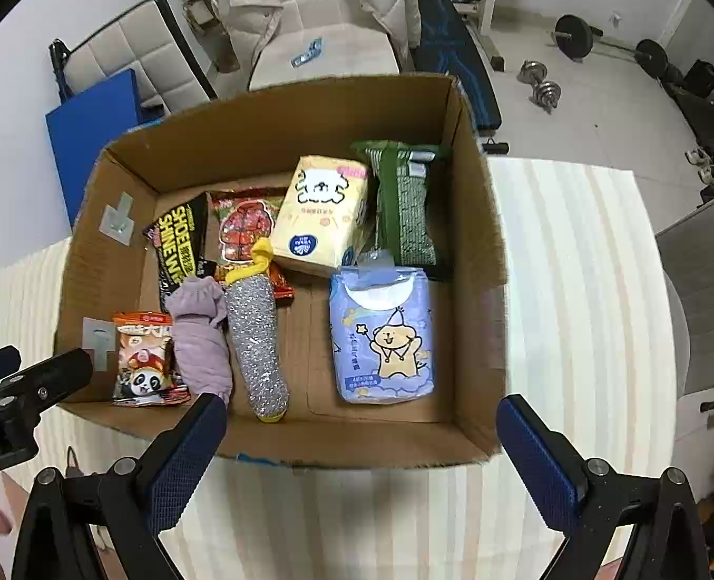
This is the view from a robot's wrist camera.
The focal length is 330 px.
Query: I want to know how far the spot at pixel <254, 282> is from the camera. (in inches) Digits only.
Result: 10.7
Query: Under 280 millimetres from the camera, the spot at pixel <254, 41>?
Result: No.
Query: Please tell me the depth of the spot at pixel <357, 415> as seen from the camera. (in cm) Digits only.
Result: 27.4
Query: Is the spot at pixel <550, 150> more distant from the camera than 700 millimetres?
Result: Yes.
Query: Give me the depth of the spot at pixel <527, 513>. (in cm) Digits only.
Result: 23.0
